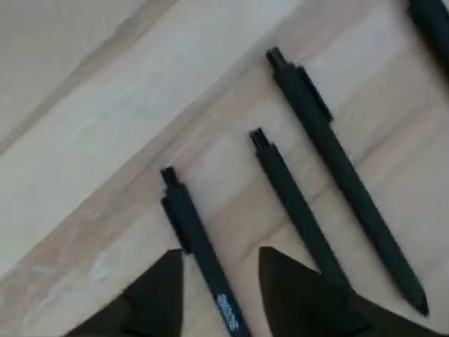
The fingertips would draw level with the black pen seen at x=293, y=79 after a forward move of 7.1 cm.
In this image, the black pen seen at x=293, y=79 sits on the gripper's right.
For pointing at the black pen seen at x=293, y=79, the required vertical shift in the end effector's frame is up.
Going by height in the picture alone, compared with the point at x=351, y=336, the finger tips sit higher.
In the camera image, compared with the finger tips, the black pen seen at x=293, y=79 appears higher.
